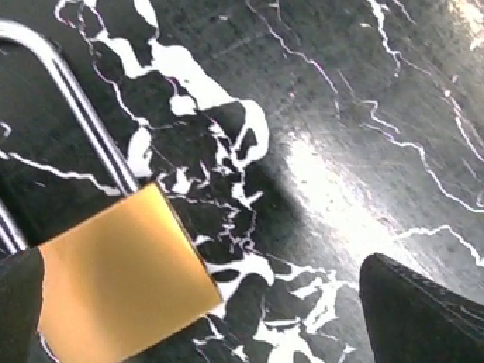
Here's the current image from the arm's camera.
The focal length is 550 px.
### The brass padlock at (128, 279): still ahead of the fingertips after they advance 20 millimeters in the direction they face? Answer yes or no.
No.

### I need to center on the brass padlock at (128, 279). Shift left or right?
Left.

